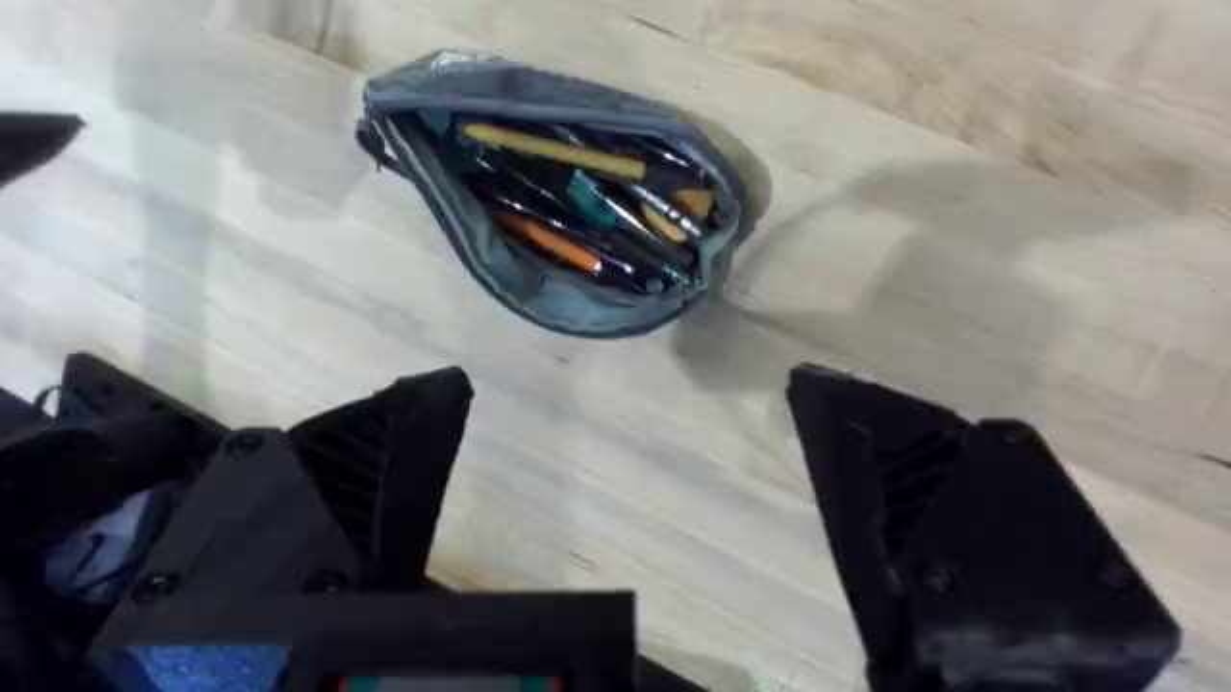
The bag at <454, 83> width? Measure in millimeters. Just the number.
121
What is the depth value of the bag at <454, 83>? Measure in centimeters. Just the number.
35.9
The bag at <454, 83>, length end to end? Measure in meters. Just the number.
0.206
